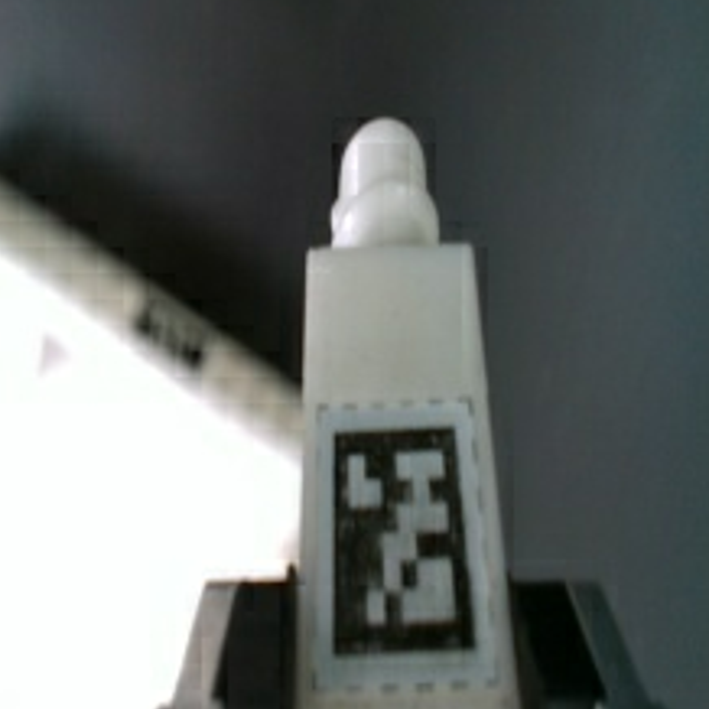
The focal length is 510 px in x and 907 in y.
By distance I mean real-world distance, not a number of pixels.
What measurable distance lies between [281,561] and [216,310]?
59 mm

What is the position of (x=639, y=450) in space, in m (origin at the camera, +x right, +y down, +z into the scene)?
(0.108, 0.021, 0.195)

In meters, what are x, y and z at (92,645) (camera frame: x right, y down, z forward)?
(-0.098, 0.062, 0.196)

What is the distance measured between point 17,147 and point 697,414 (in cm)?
24.8

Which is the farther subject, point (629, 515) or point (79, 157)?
point (629, 515)

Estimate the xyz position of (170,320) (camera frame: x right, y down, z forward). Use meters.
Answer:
(-0.061, -0.006, 0.173)

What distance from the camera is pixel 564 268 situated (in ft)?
0.60

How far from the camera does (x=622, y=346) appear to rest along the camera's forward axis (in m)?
0.19

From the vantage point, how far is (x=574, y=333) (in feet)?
0.61

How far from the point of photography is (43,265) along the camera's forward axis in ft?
0.54

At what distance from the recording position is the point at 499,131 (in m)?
0.18

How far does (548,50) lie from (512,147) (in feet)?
0.07

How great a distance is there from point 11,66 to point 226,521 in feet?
0.36

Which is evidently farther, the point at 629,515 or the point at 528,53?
the point at 629,515

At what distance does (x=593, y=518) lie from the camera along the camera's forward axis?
0.651 feet

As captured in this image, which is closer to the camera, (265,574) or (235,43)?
(235,43)

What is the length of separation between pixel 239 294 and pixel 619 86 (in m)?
0.14

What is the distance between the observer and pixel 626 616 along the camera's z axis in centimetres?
20.5

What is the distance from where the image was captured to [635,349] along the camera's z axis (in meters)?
0.19

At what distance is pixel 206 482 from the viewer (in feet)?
0.62
